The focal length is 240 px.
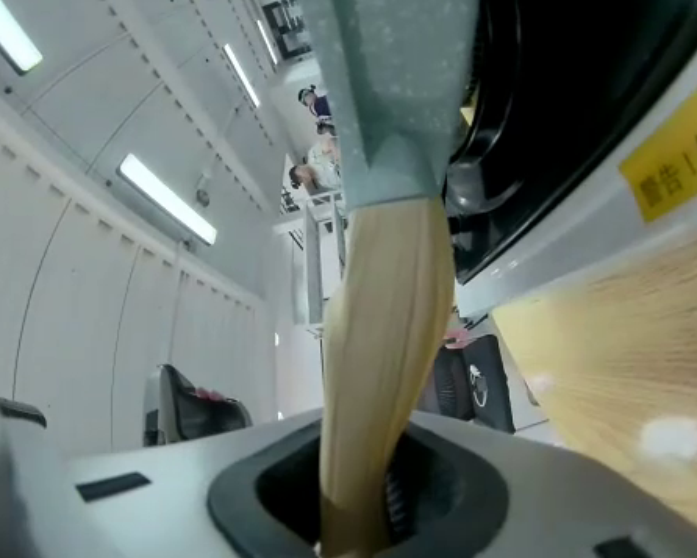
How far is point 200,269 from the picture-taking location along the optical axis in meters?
2.404

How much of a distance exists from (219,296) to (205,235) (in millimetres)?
964

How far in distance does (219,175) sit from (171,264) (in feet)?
5.859

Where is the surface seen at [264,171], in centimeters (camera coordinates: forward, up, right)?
(472.0, 230.6, -178.8)

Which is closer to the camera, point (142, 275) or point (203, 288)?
point (142, 275)

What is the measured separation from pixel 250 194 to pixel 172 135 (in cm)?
189.4

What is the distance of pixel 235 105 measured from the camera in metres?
3.700

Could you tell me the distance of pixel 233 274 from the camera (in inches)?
130.97

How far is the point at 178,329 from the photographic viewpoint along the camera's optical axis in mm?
2166

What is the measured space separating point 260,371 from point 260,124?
5.135m

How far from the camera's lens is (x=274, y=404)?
139.76 inches

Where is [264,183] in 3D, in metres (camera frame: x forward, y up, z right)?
(4.662, 1.993, -1.746)

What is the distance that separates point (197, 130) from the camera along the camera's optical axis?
2.780 metres

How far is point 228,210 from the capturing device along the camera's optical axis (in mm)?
3449

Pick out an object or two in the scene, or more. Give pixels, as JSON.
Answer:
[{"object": "stove", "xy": [672, 102]}]

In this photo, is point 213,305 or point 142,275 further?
point 213,305

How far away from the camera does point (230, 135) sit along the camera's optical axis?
11.603 ft
